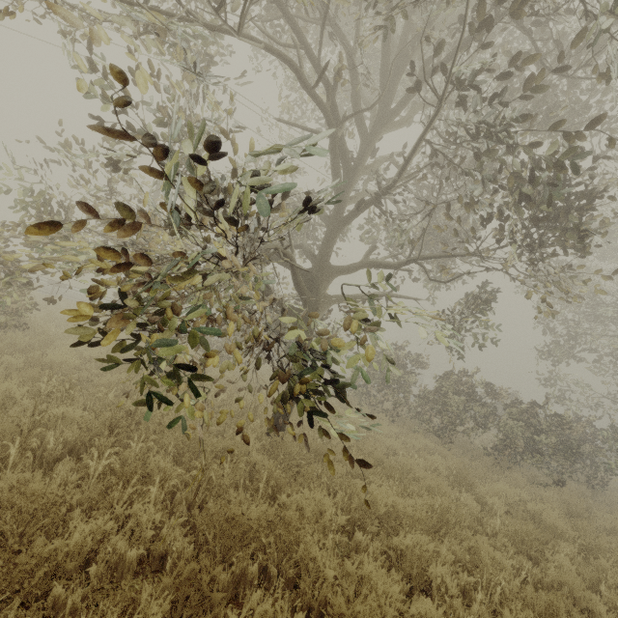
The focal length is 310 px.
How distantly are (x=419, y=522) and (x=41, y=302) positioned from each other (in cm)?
1557

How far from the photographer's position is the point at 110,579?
9.18 ft

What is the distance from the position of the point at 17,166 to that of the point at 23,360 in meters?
3.98

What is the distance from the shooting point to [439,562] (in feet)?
13.9

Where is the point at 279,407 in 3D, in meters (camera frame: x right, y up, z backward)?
(-0.31, -1.06, -3.30)

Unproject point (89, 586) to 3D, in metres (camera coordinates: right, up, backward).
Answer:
(-1.77, -2.24, -2.49)

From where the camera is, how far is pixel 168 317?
2.22 meters

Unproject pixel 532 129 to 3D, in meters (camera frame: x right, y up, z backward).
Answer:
(3.03, 2.43, -4.19)

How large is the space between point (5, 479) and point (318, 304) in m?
5.56

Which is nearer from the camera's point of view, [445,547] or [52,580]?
[52,580]

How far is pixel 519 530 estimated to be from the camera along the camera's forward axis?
18.7 ft

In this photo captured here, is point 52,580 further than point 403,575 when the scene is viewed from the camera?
No

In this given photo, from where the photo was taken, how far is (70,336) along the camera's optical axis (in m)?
9.35

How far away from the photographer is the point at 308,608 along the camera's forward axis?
2938mm

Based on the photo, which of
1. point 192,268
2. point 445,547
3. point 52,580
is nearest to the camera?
point 192,268

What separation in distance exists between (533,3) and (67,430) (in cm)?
798

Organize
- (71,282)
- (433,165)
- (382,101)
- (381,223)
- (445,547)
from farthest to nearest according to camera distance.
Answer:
(71,282), (381,223), (382,101), (433,165), (445,547)

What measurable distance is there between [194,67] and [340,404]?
1176 centimetres

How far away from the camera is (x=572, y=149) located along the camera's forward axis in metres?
3.79

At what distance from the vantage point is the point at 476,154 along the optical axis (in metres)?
4.73

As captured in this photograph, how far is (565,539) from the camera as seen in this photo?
20.9 feet

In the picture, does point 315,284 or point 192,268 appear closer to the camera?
point 192,268

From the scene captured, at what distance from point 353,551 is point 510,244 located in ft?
17.5
